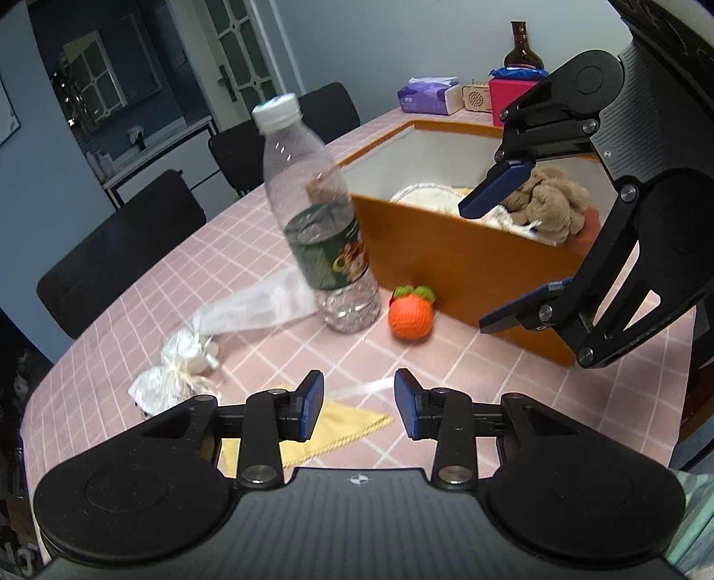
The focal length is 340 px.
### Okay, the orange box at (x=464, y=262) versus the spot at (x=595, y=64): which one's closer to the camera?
The spot at (x=595, y=64).

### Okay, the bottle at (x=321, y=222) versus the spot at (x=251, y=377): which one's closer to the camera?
The bottle at (x=321, y=222).

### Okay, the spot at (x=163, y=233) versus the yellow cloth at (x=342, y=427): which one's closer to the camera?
The yellow cloth at (x=342, y=427).

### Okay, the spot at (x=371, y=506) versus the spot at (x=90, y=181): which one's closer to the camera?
The spot at (x=371, y=506).

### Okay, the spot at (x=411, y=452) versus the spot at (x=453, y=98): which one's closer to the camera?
The spot at (x=411, y=452).

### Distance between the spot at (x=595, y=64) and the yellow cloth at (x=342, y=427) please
Approximately 29.5 cm.

